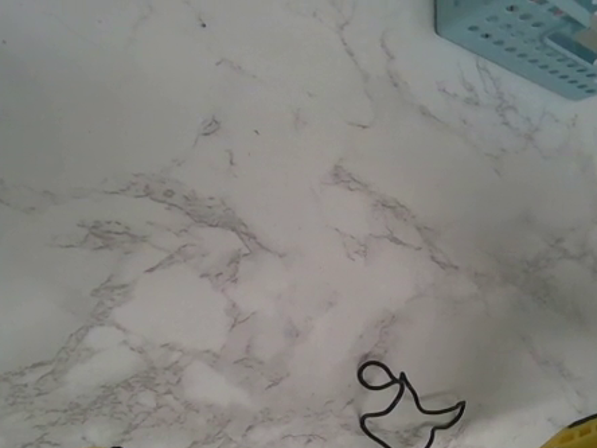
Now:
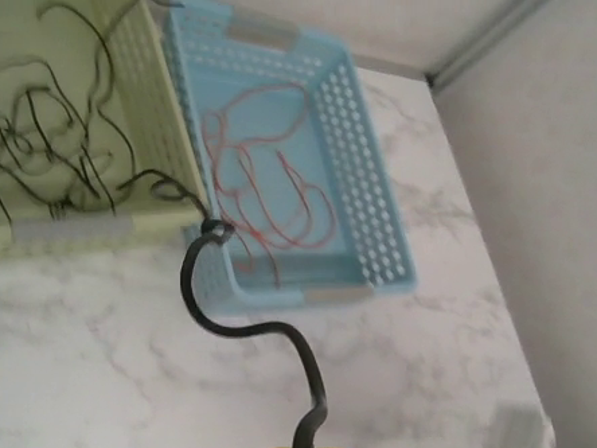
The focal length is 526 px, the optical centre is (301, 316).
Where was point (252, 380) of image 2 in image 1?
[468, 132]
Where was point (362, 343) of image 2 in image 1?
[568, 148]
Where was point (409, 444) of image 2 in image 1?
[587, 276]
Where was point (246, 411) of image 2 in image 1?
[458, 163]
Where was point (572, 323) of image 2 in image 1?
out of view
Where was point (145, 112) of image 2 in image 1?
out of view
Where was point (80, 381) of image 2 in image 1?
[308, 42]
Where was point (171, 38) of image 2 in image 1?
out of view
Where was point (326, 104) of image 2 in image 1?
out of view
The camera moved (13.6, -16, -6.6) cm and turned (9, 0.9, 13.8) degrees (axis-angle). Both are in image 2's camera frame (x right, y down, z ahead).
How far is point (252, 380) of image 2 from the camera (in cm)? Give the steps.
Same point in image 1: (468, 132)
Lens distortion: small
Without the rotation = (468, 132) rotated by (-9, -0.9, -13.8) degrees = (415, 189)
Disparity in y = 189 - 380 = -191 px
Pixels from centre = 189 - 316 = -127 px
Depth = (focal length * move down - pixels from centre * move ahead) / disparity = (526 * (-16) - (-127) * (-6.6)) / (-191) = (-8416 - 838.2) / (-191) = -9254.2 / (-191) = 48.5 cm
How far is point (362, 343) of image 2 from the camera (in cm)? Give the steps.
Same point in image 1: (568, 148)
Lens distortion: small
Without the rotation = (568, 148) rotated by (-9, -0.9, -13.8) degrees = (511, 182)
Disparity in y = 182 - 343 = -161 px
Pixels from centre = 182 - 316 = -134 px
Depth = (focal length * move down - pixels from centre * move ahead) / disparity = (526 * (-16) - (-134) * (-6.6)) / (-161) = (-8416 - 884.4) / (-161) = -9300.4 / (-161) = 57.8 cm
